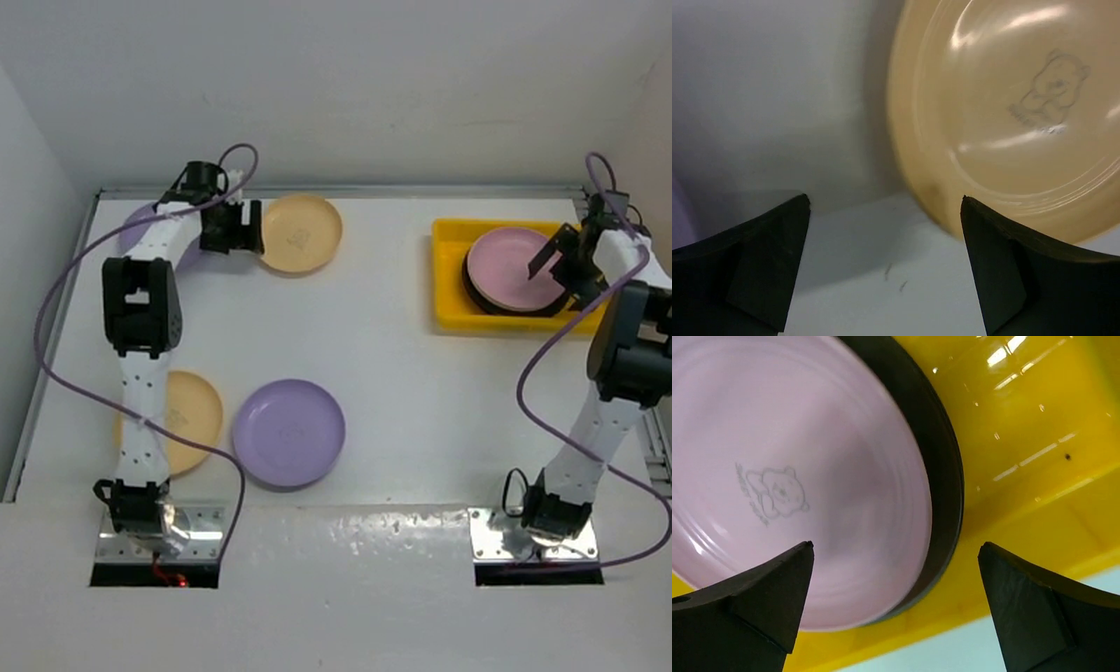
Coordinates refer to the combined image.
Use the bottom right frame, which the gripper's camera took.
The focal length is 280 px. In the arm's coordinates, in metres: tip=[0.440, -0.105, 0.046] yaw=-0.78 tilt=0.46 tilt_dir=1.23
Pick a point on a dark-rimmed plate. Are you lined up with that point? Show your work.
Dark-rimmed plate: pixel (947, 483)
Spot straight below the gripper: (913, 502)
Gap right in the picture ≈ 0.024 m
Gap up in the picture ≈ 0.032 m
Picture right, in the arm's axes = (cos(yaw), sin(yaw)) = (cos(-0.78), sin(-0.78)) = (0.711, -0.703)
Picture up, in the arm's axes = (-sin(yaw), cos(yaw)) = (0.703, 0.711)
Move = gap right · picture right + gap up · picture up = 0.024 · (0.711, -0.703) + 0.032 · (0.703, 0.711) = (0.040, 0.006) m
Target = tip + move = (0.440, -0.105) + (0.040, 0.006) = (0.480, -0.099) m
Length of the move = √(0.040² + 0.006²) = 0.040 m
Lined up (within 0.02 m)? 0.040 ≥ 0.02, so no
